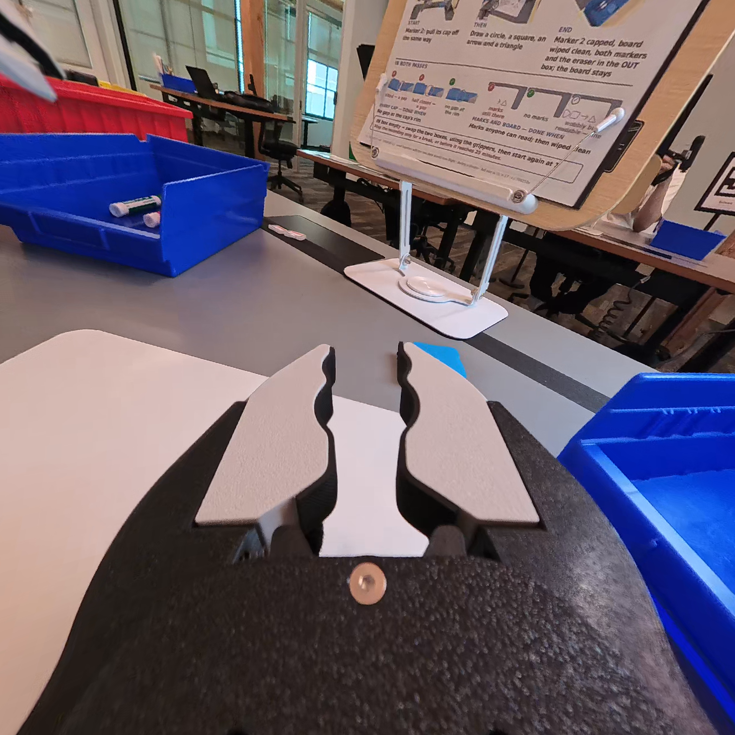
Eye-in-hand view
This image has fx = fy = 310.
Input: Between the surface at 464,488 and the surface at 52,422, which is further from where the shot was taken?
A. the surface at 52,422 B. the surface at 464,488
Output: A.
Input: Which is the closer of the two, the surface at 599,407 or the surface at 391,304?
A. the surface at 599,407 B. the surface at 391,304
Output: A.
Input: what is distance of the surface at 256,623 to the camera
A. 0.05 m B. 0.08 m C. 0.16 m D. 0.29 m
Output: A.
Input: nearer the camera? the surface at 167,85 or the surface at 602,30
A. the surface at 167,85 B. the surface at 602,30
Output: B.
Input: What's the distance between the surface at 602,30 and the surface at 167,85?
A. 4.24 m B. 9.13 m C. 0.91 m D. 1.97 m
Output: A.
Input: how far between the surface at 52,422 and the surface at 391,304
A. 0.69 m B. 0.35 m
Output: B.
